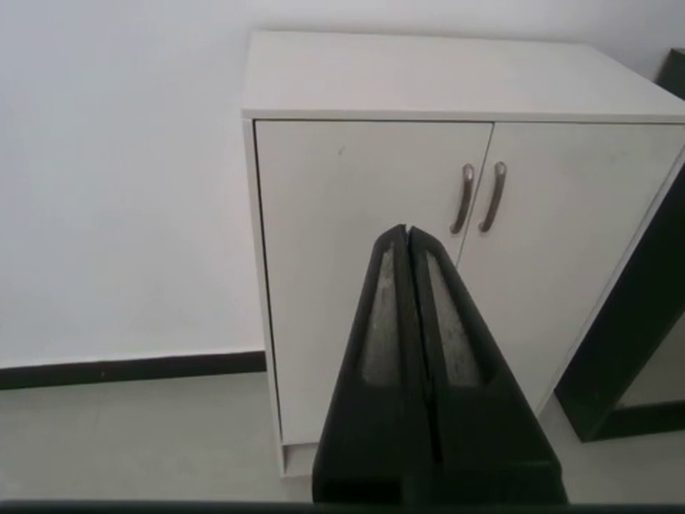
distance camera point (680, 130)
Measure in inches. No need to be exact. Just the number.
17
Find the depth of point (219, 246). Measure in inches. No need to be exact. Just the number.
28
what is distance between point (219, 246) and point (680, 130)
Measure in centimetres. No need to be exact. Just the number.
59
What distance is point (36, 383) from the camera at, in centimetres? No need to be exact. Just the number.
86
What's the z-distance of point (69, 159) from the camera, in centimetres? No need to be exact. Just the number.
61
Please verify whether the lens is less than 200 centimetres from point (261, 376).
yep
